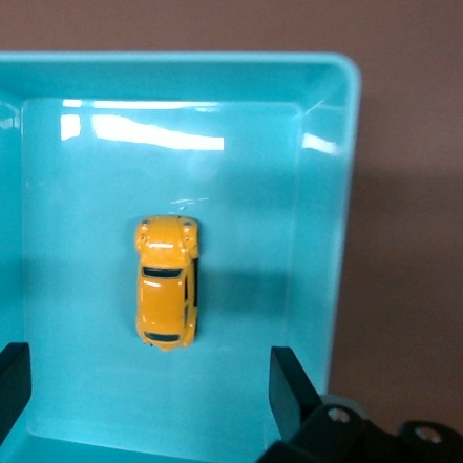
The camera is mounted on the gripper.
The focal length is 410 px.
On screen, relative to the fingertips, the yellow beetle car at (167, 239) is higher.
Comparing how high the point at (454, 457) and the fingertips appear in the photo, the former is lower.
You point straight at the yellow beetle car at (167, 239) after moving 3 millimeters right and 33 millimeters up.
